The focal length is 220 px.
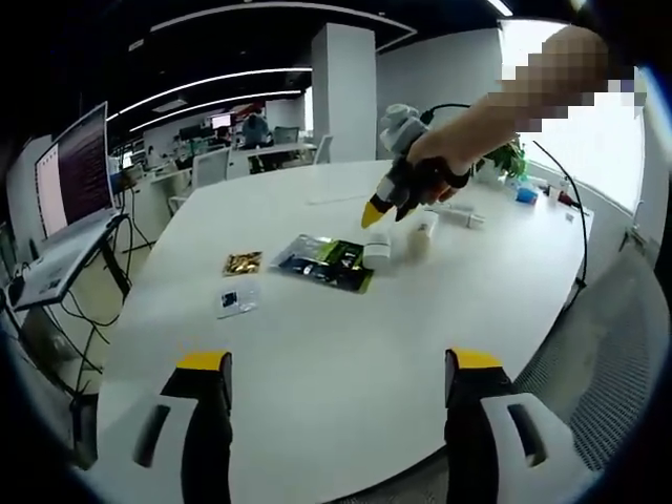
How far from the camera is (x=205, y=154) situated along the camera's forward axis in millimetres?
1335

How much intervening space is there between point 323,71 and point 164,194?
2.543 m

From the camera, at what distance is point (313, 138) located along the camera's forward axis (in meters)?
3.100

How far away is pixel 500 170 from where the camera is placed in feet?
2.611

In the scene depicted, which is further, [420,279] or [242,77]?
[242,77]

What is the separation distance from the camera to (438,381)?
177mm

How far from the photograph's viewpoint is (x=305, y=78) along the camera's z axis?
448.0 cm

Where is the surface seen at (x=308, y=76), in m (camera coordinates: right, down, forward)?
(-0.849, -4.603, 4.423)

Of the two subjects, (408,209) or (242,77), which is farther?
(242,77)

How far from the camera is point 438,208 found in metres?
0.496

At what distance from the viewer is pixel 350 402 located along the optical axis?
0.550ft

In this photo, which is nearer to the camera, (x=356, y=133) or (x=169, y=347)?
(x=169, y=347)

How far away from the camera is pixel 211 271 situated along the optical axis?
33.9cm

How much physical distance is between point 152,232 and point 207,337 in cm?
265.9

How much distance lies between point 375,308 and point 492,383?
0.678ft

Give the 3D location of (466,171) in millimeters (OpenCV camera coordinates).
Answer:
(162, -104, 240)

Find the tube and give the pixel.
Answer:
(376, 249)

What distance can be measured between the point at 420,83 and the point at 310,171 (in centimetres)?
285.2
